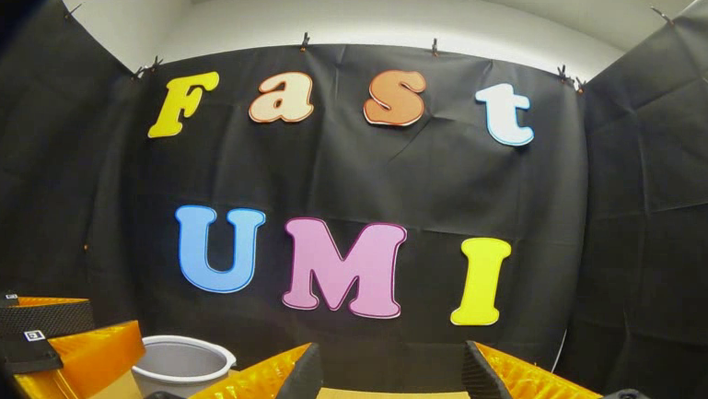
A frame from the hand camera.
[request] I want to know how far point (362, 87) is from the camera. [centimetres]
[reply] 133.5 cm from the camera.
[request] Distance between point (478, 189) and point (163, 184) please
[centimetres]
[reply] Around 151.5 cm, point to point.
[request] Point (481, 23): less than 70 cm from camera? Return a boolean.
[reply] false
